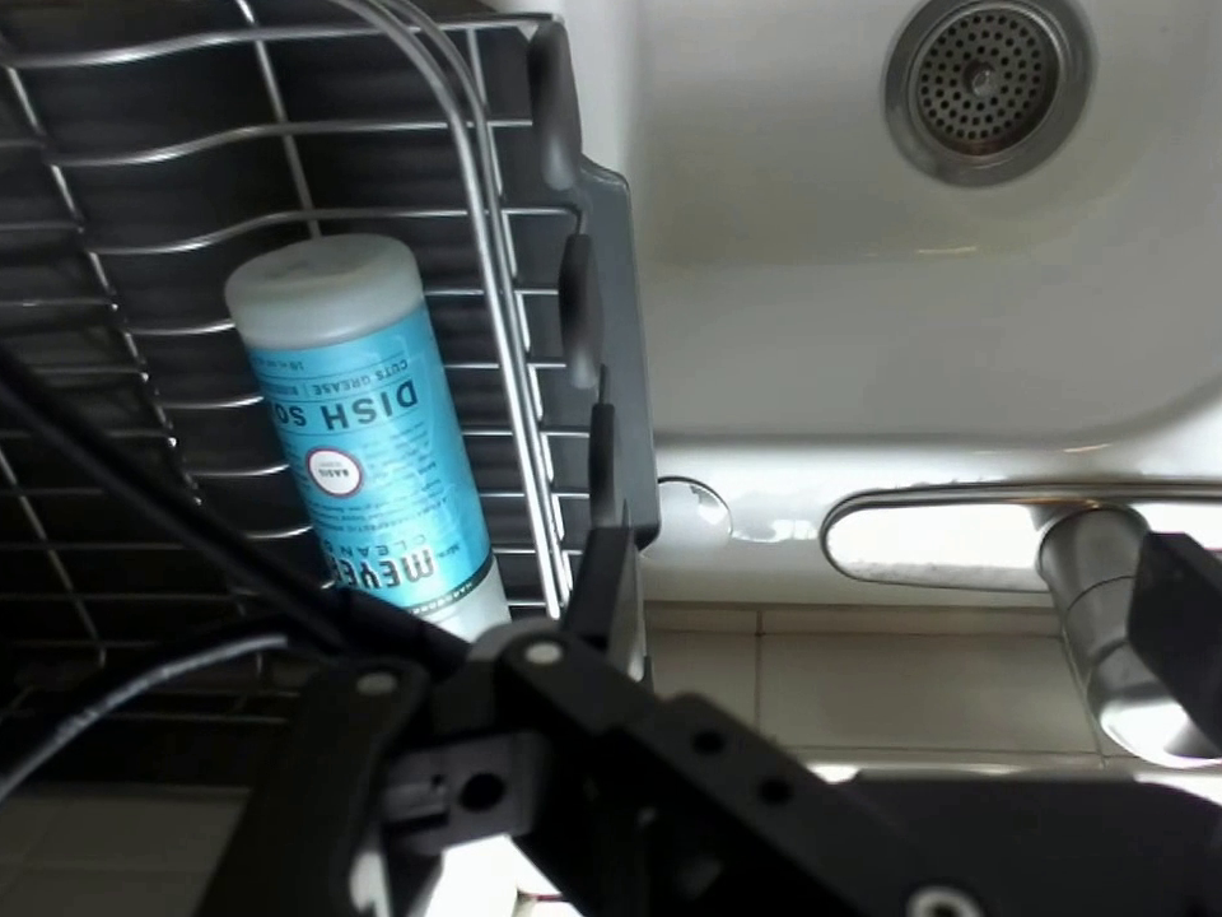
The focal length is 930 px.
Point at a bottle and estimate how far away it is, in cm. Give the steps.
Pixel: (377, 438)
Edge pixels: (290, 464), (458, 419)
Size in the image = sqrt((458 - 290)^2 + (464 - 419)^2) = 174 px
Real size ≈ 5.9 cm
Distance = focal length * real size / size in the image = 930 * 5.9 / 174 = 31.5 cm
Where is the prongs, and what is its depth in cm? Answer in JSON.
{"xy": [579, 312], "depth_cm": 29.9}
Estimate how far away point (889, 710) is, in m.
0.448
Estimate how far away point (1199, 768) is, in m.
0.401
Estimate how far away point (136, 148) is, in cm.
32.8
